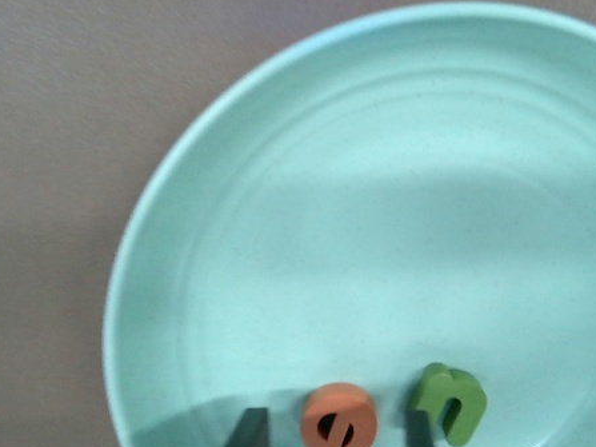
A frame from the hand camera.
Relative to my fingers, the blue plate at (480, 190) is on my right.
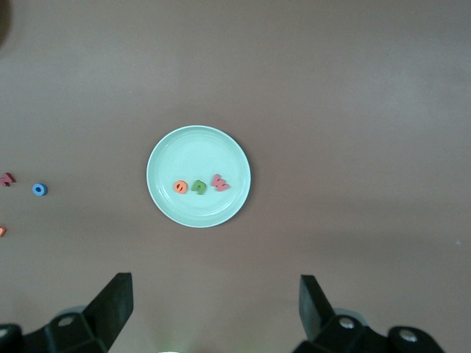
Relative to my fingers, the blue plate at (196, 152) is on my left.
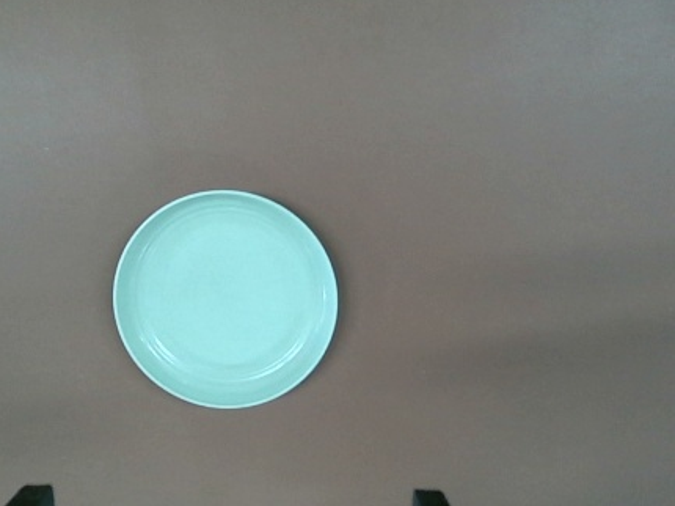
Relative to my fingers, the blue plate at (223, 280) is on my left.
